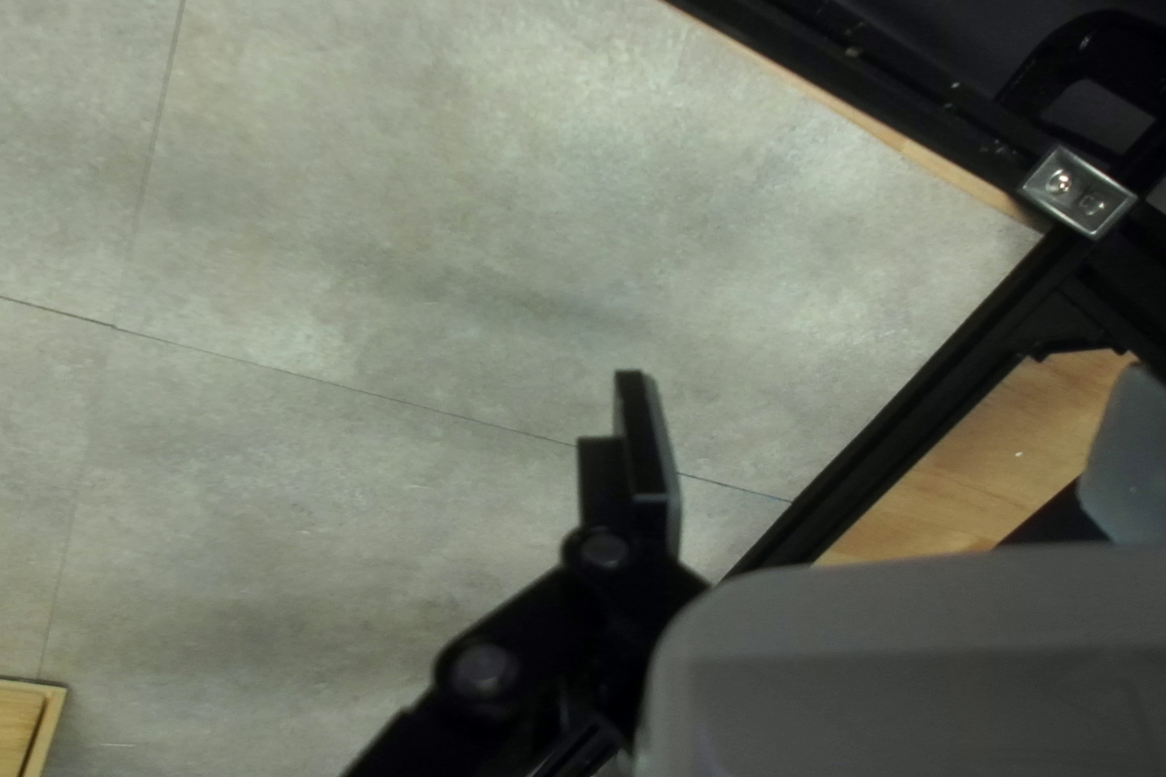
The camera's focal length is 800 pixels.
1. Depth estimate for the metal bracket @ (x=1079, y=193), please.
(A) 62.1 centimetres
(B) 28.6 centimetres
(B)
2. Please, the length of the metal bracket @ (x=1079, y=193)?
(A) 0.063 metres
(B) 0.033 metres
(B)
